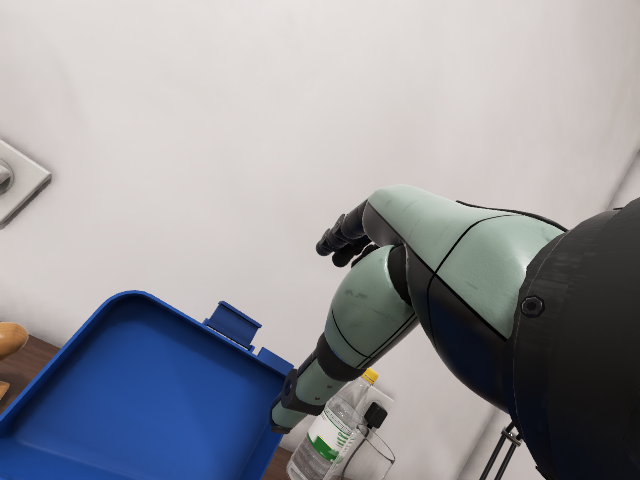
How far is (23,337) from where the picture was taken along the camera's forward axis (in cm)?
24.9

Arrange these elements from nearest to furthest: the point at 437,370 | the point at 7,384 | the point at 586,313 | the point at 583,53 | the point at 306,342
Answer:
the point at 586,313
the point at 7,384
the point at 306,342
the point at 437,370
the point at 583,53

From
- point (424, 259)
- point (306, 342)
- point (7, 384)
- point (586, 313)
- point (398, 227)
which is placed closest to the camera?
point (586, 313)

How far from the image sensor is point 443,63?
573 millimetres

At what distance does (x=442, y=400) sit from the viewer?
67.5cm

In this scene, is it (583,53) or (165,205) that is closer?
(165,205)

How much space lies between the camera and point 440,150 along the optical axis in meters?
0.593

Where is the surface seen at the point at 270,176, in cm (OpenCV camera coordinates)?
(-8.3, -10.7, 45.7)

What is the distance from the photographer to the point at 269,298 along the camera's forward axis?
1.567 feet

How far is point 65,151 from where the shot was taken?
0.352m

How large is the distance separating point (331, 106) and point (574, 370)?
1.699ft

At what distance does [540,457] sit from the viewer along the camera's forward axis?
0.046m

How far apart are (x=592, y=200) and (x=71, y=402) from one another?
49.23 inches

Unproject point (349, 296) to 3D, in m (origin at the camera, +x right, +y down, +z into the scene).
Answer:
(0.010, 0.020, 0.094)

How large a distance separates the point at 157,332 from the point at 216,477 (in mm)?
156

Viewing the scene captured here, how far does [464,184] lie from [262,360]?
0.586 m

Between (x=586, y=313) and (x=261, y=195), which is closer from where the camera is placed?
(x=586, y=313)

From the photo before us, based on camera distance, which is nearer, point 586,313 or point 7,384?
point 586,313

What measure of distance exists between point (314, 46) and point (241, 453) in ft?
1.917

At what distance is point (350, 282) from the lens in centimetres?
9.6

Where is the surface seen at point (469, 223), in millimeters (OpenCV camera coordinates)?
(38, -4, 70)

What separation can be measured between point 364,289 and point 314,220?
40.9 cm

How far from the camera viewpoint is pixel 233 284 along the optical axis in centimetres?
45.1
